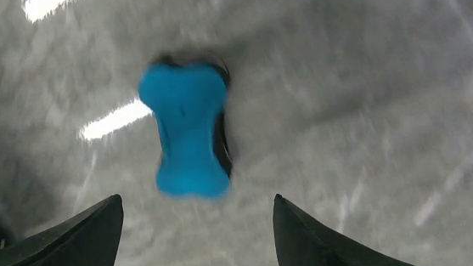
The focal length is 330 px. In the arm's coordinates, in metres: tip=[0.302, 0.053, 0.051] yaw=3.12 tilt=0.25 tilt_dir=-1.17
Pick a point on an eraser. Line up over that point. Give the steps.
Eraser: pixel (187, 135)
Spot straight below the gripper: (201, 177)
Gap right in the image ≈ -0.006 m
Gap up in the image ≈ 0.024 m
Image right, in the arm's axes = (cos(yaw), sin(yaw)) = (cos(3.12), sin(3.12)) = (-1.000, 0.022)
Image up, in the arm's axes = (-sin(yaw), cos(yaw)) = (-0.022, -1.000)
Move = gap right × image right + gap up × image up = -0.006 × (-1.000, 0.022) + 0.024 × (-0.022, -1.000) = (0.005, -0.024) m
New position = tip + move = (0.302, 0.053) + (0.005, -0.024) = (0.307, 0.029) m
Distance to move = √(0.005² + (-0.024)²) = 0.025 m
Lined up to begin with (within 0.02 m)? 0.025 ≥ 0.02, so no
